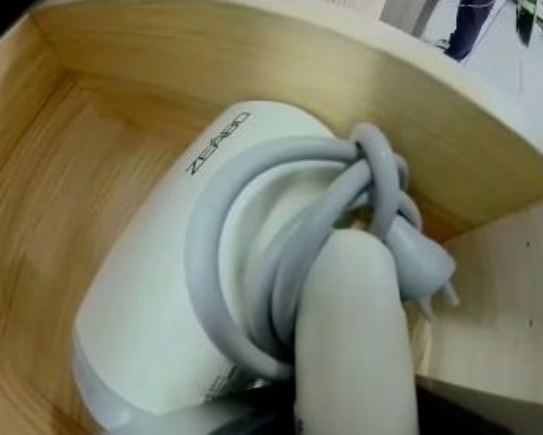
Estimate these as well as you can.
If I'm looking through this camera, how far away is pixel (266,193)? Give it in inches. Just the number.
3.5
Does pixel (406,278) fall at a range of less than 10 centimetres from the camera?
Yes
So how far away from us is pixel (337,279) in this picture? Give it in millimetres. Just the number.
68
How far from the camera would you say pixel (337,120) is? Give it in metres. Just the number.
0.093
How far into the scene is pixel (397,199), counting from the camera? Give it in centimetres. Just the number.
7.6
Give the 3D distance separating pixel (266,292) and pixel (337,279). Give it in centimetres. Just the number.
2.5
